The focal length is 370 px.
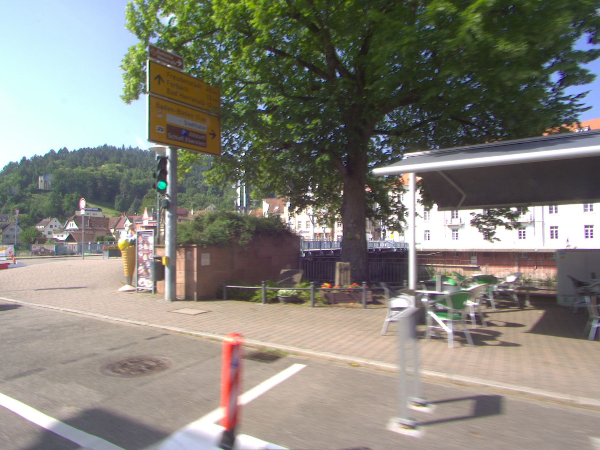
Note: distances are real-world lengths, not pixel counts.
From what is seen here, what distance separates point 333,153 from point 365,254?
2.98 metres

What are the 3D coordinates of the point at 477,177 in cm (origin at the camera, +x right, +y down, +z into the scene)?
(400, -104, 866)

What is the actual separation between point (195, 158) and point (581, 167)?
9.85m

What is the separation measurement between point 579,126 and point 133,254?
1208cm

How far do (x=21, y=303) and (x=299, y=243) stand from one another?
27.8 feet

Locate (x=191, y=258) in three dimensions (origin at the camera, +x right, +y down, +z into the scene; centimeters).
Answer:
(-279, 83, 922)

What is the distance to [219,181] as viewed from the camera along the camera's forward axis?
42.0 ft

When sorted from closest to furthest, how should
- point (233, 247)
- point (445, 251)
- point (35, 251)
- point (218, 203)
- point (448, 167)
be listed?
point (448, 167)
point (233, 247)
point (218, 203)
point (35, 251)
point (445, 251)

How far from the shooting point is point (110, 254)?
66.6ft

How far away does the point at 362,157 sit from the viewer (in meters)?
11.2

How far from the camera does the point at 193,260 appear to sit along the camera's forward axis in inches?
361

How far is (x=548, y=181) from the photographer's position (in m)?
8.45

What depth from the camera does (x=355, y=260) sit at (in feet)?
35.5

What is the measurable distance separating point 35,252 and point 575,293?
31982 mm

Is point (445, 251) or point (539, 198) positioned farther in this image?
point (445, 251)

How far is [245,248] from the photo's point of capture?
1062cm

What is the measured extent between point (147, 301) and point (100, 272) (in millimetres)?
6164

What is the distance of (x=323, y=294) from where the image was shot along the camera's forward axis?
923cm

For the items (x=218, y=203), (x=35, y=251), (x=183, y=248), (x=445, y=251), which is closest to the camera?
(x=183, y=248)

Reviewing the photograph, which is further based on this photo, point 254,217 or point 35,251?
point 35,251

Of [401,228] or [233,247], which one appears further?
[401,228]

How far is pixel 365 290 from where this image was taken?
8.80 meters

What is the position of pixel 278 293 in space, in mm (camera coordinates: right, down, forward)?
(-568, 1700, 9445)
